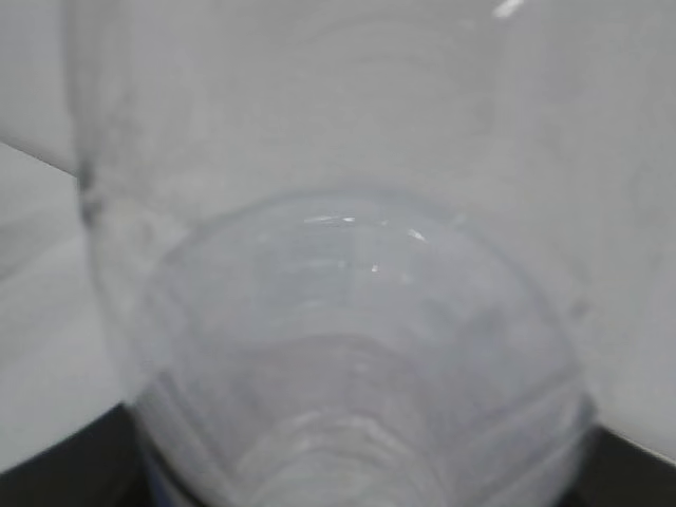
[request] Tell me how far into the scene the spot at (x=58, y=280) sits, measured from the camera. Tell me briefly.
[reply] 49.8 cm.
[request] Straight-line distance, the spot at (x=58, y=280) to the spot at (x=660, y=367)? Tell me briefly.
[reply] About 51.0 cm.
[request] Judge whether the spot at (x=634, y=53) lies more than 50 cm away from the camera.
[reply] Nope.
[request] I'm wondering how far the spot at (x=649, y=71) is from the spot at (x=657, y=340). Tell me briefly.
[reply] Best guess: 17.9 cm.
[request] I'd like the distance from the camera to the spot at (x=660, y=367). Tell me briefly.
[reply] Maybe 35.7 cm.
